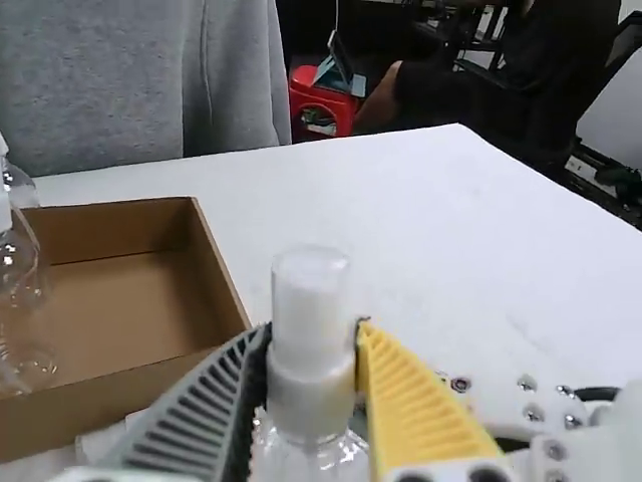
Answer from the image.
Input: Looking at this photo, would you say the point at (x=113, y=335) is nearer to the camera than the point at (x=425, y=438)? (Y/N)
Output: N
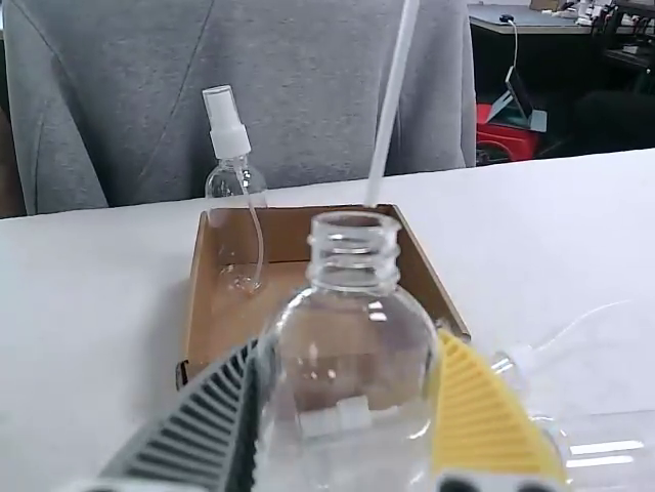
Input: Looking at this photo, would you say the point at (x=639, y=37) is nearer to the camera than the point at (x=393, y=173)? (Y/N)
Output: N
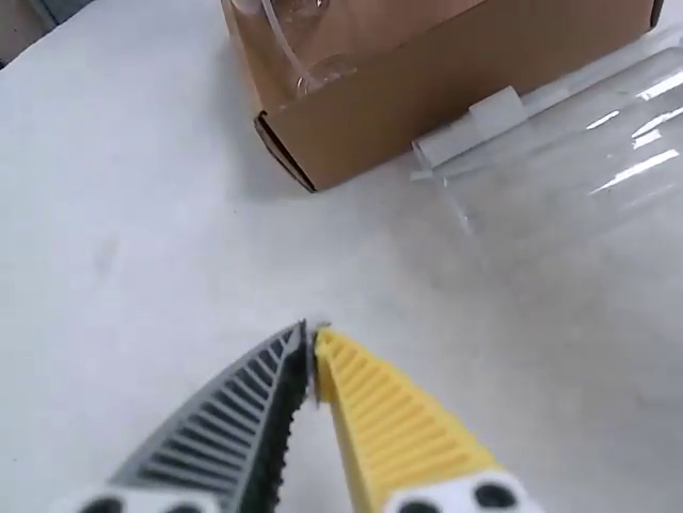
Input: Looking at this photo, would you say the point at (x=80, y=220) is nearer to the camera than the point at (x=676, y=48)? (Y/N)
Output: N
